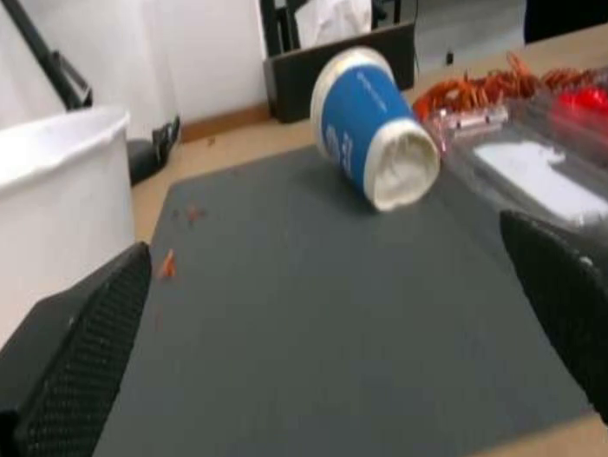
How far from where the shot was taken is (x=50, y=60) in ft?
1.762

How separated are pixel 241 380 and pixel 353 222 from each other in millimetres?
149

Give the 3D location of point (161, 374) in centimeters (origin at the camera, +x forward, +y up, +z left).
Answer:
(23.3, -6.1, 7.9)

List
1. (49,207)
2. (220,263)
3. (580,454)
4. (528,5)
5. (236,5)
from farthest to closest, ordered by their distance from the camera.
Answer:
(528,5) → (236,5) → (220,263) → (49,207) → (580,454)

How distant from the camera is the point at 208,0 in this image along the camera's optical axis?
2.070 ft

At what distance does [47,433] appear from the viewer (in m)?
0.072

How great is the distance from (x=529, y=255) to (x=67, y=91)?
0.580 m

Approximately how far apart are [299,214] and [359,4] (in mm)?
408

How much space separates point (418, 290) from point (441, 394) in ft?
0.220

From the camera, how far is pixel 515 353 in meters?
0.197

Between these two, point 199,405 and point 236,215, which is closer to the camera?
point 199,405

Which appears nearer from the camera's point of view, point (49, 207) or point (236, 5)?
point (49, 207)

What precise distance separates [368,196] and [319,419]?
0.566ft

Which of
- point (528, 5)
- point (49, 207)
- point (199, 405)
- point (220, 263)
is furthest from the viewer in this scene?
point (528, 5)

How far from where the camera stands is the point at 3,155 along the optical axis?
15.67 inches

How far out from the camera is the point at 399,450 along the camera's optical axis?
0.559 feet

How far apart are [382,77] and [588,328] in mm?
301

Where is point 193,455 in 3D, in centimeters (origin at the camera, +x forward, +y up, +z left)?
(18.7, -7.5, 4.9)

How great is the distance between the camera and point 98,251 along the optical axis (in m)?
0.310

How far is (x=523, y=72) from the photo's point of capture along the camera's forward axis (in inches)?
19.74

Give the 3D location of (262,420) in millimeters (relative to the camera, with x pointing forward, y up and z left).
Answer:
(196, -66, 19)

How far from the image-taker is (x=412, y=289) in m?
0.250

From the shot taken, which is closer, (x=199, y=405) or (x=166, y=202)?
(x=199, y=405)
